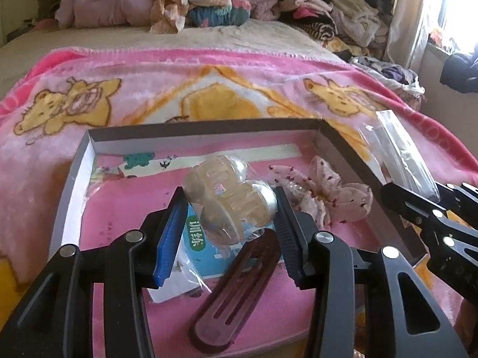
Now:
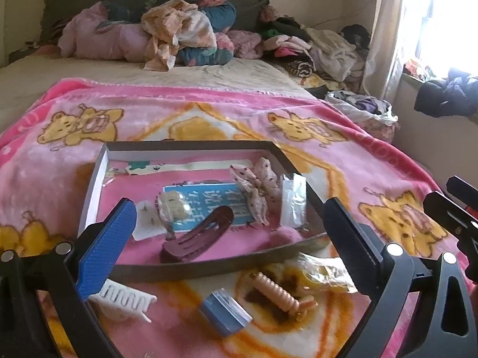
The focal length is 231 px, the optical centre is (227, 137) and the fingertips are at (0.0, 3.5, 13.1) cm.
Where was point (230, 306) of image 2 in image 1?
out of view
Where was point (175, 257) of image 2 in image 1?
[211, 346]
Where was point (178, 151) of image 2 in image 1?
[194, 136]
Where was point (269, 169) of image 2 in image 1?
[326, 166]
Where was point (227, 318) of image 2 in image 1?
out of view
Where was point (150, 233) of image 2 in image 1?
[172, 290]
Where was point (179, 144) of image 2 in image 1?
[196, 126]
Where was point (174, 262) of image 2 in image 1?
[211, 354]
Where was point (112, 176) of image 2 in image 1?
[100, 181]
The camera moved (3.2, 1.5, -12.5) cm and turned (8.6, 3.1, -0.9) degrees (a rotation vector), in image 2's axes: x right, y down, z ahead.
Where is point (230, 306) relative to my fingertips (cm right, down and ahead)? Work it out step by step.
Match in image 1: out of view, so can't triangulate
Estimated depth ≈ 15.9 cm
Right of the camera ≈ 0.3 cm
Down from the camera ≈ 14.5 cm
From the fingertips = (right, down, depth) - fingertips = (0.3, 14.5, 15.9) - (0.0, 3.5, 13.1) = (0.3, 11.0, 2.8) cm
If I closed now, would that point be between the fingertips? no
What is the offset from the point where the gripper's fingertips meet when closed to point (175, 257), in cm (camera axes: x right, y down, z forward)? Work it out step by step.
Match in image 1: (211, 346)
Lens distortion: too large to triangulate
Estimated depth ≈ 20.3 cm
Right of the camera ≈ -5.2 cm
Down from the camera ≈ 11.9 cm
From the fingertips = (right, down, depth) - fingertips = (-5.2, 11.9, 20.3) - (0.0, 3.5, 13.1) = (-5.2, 8.4, 7.2) cm
If I closed now, would that point be between the fingertips? no
